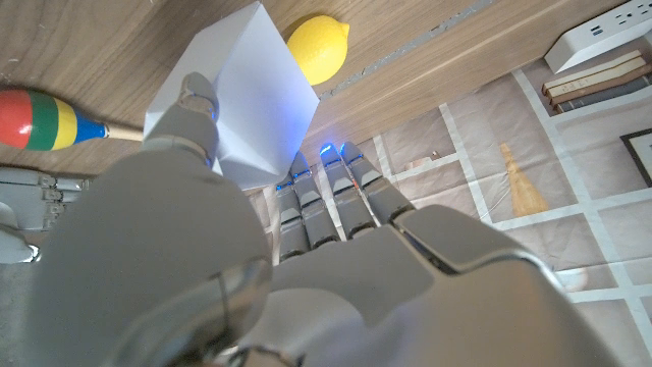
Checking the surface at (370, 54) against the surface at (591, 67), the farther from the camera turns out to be the surface at (591, 67).
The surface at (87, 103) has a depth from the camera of 10.8 inches.
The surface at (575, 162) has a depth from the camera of 17.3 inches.
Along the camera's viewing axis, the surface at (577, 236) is 16.8 inches out.
